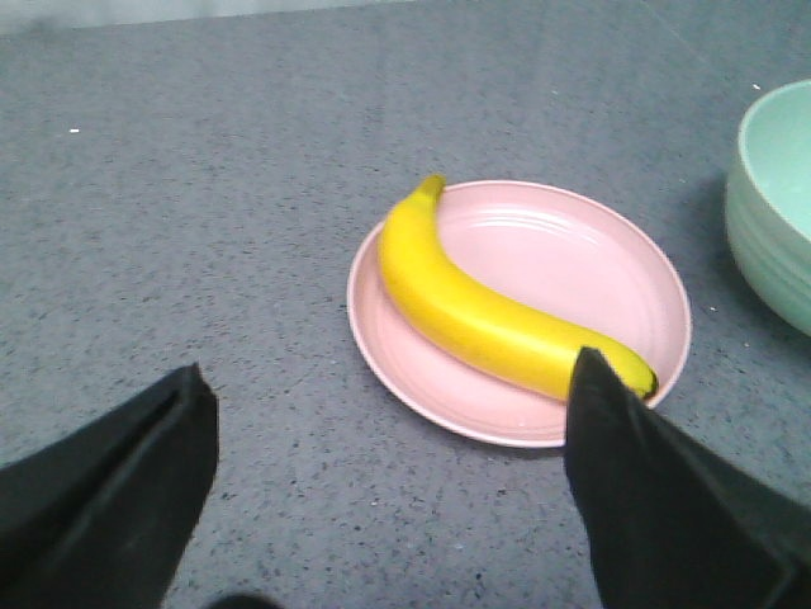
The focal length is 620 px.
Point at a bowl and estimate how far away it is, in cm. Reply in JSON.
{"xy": [767, 212], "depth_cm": 31.6}
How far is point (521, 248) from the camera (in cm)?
41.5
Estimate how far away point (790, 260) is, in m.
0.314
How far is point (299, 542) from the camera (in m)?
0.296
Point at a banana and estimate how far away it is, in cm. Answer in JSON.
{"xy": [508, 339], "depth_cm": 32.6}
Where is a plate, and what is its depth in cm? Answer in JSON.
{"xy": [550, 248], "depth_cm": 41.4}
